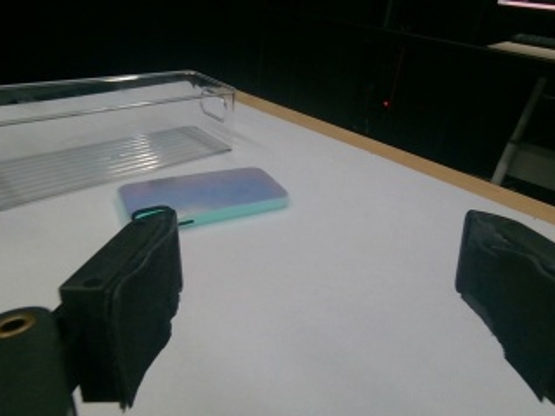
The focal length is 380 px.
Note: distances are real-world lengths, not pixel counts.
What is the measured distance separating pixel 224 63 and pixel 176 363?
143.4 centimetres

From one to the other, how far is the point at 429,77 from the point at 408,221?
5.145 ft

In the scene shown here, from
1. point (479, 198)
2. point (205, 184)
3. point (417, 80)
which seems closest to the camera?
point (205, 184)

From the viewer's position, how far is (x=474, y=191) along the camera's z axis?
46.4 centimetres

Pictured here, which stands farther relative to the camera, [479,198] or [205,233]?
[479,198]

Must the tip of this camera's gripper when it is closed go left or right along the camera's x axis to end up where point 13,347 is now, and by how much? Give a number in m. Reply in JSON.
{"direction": "left", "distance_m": 0.049}

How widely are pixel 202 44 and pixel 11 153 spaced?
110.7 centimetres

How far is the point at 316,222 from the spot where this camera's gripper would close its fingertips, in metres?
0.232

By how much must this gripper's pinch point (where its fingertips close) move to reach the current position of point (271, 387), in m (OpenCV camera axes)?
(-0.014, 0.091, 0.092)

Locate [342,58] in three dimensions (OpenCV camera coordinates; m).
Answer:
(0.264, -0.607, 1.514)

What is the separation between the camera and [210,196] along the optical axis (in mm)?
346

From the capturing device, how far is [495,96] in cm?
148.0

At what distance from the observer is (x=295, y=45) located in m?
1.558

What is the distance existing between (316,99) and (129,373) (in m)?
1.661

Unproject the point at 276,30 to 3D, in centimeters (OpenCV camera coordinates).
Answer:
(-0.3, -72.5, 153.1)

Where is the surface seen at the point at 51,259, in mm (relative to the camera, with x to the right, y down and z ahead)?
(-161, 37, 271)

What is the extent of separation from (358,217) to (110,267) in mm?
311

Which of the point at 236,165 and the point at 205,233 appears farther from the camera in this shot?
the point at 236,165

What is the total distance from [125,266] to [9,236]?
0.284 metres

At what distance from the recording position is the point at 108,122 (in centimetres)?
48.5

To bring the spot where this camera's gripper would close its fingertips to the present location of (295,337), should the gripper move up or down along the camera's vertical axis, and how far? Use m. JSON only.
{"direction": "down", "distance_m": 0.073}

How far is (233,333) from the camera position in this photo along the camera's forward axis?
0.231 meters

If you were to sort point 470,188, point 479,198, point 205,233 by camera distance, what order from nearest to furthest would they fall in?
point 205,233, point 479,198, point 470,188

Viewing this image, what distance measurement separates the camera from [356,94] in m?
1.623

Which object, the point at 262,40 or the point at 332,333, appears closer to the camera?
the point at 332,333

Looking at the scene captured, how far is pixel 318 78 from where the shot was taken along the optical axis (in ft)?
5.227

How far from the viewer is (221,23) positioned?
1.395 meters
